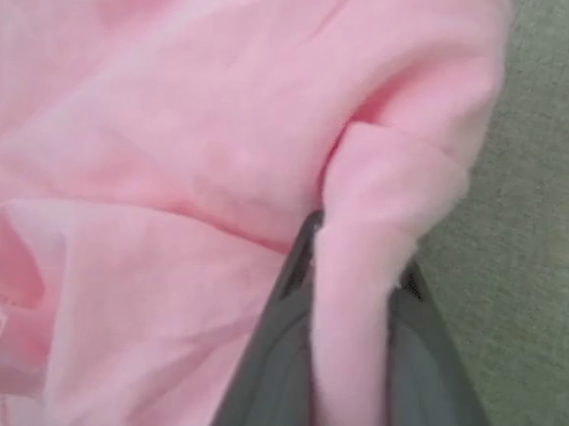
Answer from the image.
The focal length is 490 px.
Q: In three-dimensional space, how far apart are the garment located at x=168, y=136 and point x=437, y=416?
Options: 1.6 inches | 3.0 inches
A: 3.0 inches
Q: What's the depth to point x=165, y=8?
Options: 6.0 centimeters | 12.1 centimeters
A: 12.1 centimeters
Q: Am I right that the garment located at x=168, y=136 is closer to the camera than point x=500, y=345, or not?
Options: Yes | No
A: Yes
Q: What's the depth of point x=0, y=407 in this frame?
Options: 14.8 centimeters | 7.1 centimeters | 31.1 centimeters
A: 14.8 centimeters
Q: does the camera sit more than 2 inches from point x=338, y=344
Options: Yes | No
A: Yes
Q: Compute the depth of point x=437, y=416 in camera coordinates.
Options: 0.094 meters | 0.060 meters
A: 0.060 meters
